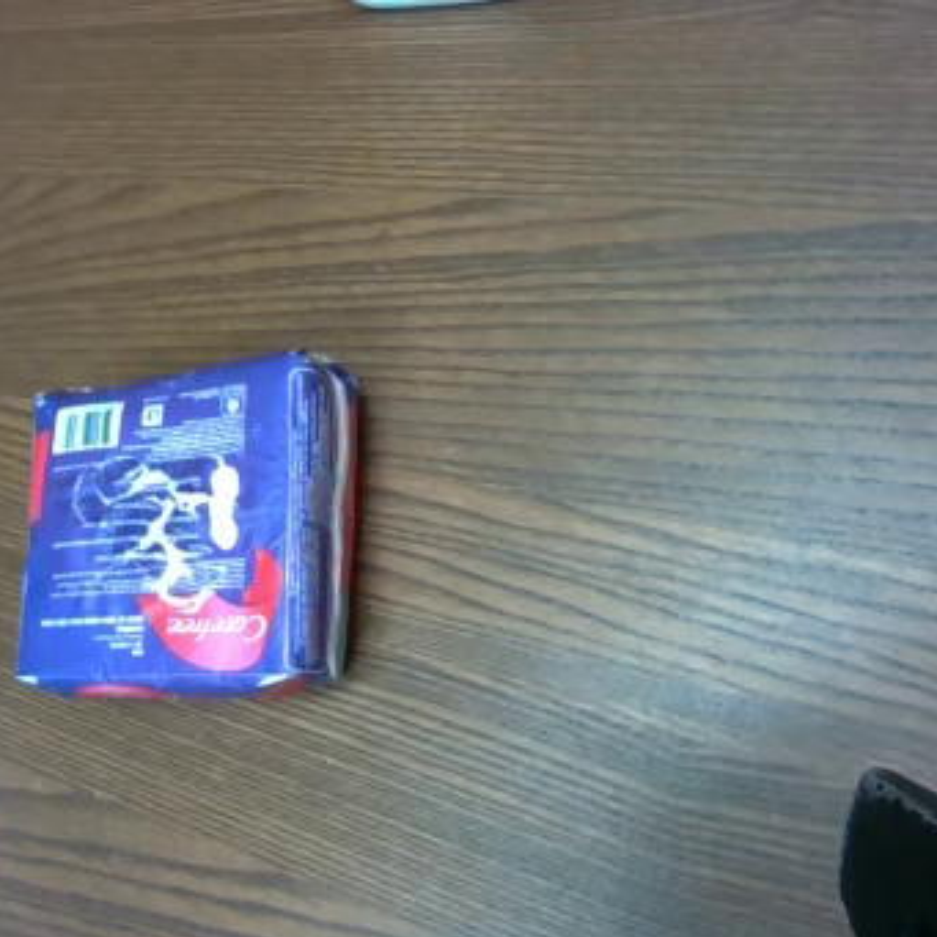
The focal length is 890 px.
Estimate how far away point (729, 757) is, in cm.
29.6
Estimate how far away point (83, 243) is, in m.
0.452
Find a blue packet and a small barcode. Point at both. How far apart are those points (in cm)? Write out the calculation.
Blue packet: at (190, 465), depth ~ 32.5 cm
Small barcode: at (89, 424), depth ~ 34.7 cm
Offset across the image ~ 4.8 cm
Depth offset = 34.7 - 32.5 = 2.2 cm
Straight-line distance = sqrt(offset across the image**2 + depth offset**2) = sqrt(4.8**2 + 2.2**2) = 5.3 cm
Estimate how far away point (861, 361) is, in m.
0.307
